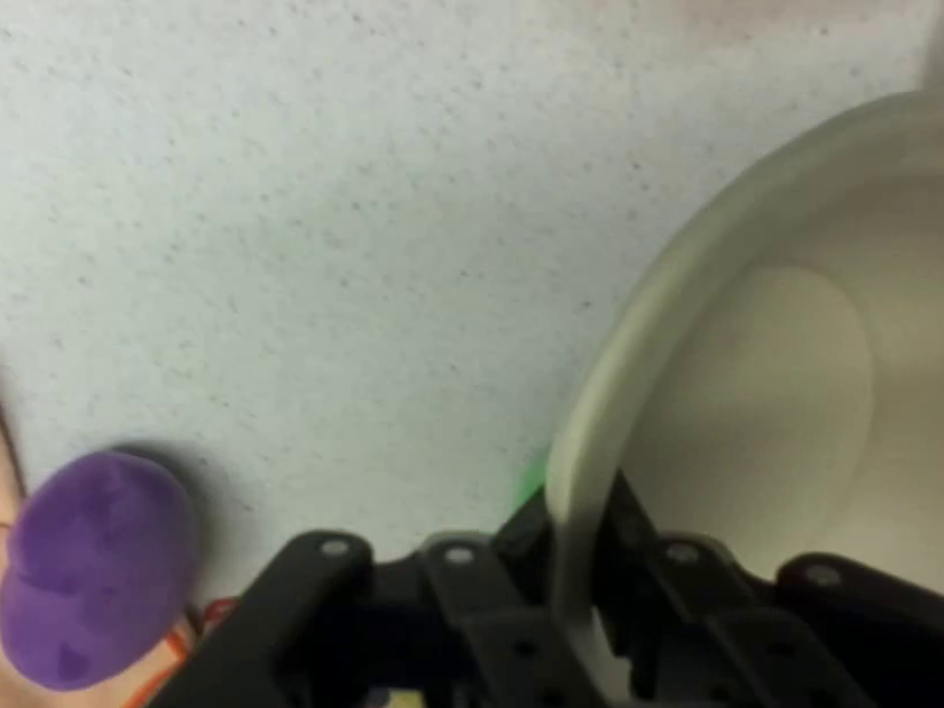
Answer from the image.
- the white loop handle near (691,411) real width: Not found
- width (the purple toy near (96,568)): 2.7 inches
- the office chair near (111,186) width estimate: Not visible
